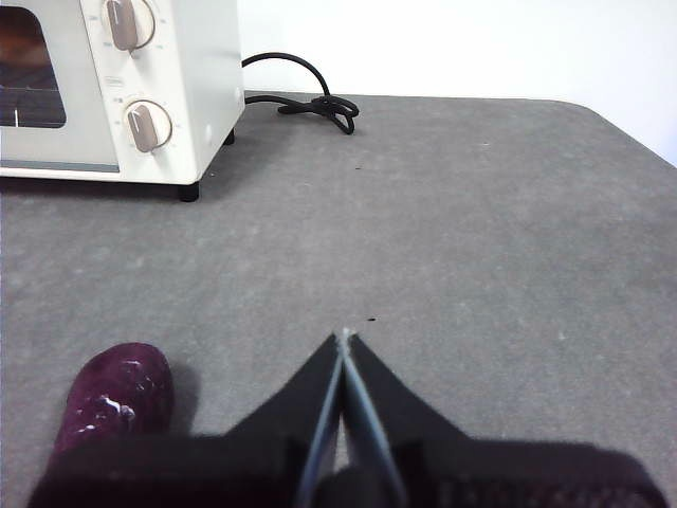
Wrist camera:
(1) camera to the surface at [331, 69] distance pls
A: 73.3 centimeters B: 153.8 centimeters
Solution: A
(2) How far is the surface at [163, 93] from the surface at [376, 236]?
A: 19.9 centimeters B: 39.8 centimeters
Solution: A
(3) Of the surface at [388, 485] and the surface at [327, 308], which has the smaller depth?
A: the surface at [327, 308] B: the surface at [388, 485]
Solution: B
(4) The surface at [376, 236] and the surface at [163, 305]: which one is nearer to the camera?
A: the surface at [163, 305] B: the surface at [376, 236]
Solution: A
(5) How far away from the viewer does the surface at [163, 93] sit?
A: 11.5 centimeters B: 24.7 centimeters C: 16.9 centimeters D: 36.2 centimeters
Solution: D
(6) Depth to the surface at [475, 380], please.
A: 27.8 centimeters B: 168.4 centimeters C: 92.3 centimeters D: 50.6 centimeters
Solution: A
